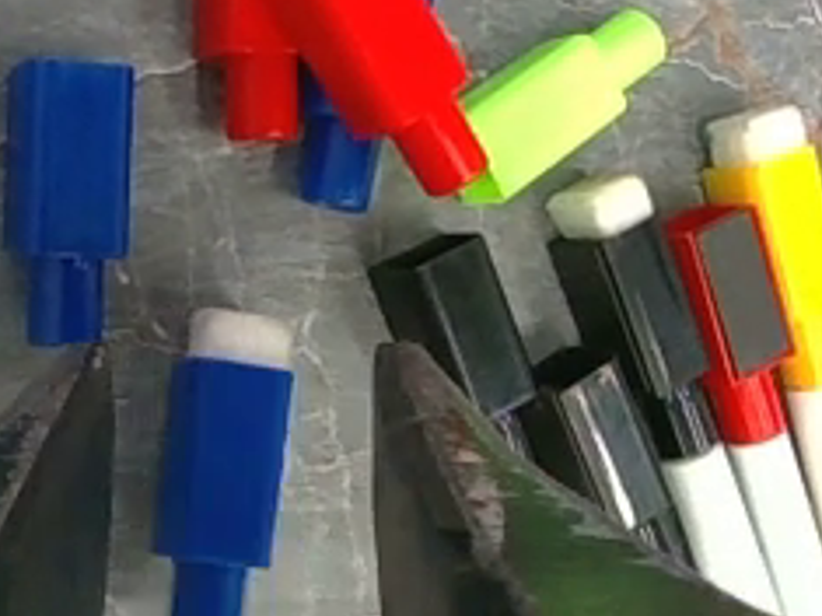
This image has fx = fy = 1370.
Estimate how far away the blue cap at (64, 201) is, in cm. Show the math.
Actual size: about 1.4 cm
Edges: (5, 200), (127, 203)
Size in pixels = sqrt((127 - 5)^2 + (203 - 200)^2) = 122 px
Depth = focal length * actual size / size in pixels = 1370 * 1.4 / 122 = 15.7 cm
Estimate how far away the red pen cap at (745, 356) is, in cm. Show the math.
Actual size: about 3.5 cm
Edges: (710, 208), (766, 440)
Size in pixels = sqrt((766 - 710)^2 + (440 - 208)^2) = 239 px
Depth = focal length * actual size / size in pixels = 1370 * 3.5 / 239 = 20.1 cm
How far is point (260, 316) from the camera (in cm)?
17.6
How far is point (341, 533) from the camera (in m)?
0.18
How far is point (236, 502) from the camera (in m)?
0.16
